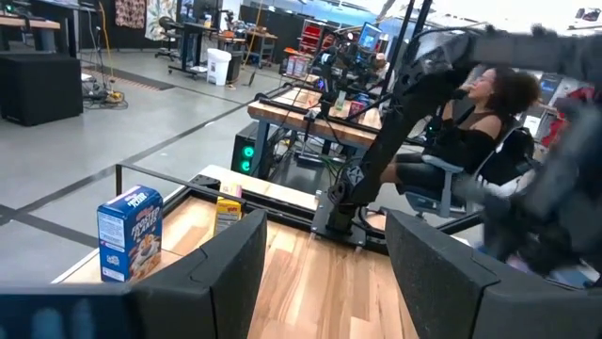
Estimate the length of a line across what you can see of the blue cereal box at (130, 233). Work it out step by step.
Physical size ≈ 8.3 cm
Endpoints: (99, 233), (161, 233)
Apparent size = 161 - 99 = 62 px
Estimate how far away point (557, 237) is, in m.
0.296
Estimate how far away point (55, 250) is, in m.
1.535
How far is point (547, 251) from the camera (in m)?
0.306
